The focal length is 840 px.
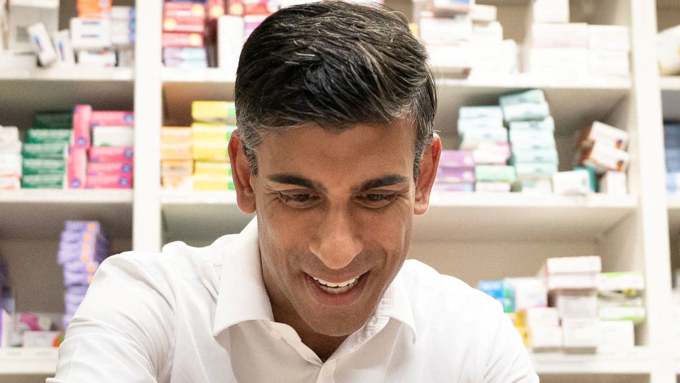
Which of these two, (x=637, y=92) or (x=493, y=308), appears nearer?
(x=493, y=308)

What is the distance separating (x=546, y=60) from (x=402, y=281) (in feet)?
4.66

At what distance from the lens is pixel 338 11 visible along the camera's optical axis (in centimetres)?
109

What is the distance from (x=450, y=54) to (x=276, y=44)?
58.9 inches

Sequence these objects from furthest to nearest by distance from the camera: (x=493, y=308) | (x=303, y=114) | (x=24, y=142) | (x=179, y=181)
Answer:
1. (x=24, y=142)
2. (x=179, y=181)
3. (x=493, y=308)
4. (x=303, y=114)

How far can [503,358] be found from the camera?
1.25 meters

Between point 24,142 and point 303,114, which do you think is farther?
point 24,142

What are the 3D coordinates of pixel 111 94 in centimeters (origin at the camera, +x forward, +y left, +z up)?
(261, 71, 30)

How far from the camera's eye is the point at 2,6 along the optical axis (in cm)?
247

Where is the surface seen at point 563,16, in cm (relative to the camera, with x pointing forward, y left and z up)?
(260, -69, 54)

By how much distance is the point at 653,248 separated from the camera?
2.46 metres

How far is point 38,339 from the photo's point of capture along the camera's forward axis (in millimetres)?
2402

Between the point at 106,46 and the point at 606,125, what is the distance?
5.02ft

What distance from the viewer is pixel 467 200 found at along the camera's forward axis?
243 centimetres

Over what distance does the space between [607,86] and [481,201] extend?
0.54 meters

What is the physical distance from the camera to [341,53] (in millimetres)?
1017

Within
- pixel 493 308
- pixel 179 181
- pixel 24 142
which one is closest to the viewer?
pixel 493 308

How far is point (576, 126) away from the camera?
9.41 feet

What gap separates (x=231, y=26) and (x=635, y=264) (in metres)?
1.40

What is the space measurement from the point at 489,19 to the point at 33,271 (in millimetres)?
1679

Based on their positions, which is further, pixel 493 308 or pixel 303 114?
pixel 493 308

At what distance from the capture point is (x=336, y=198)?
1.03 m

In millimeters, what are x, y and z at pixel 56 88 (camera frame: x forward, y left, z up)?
(2545, 863, 314)
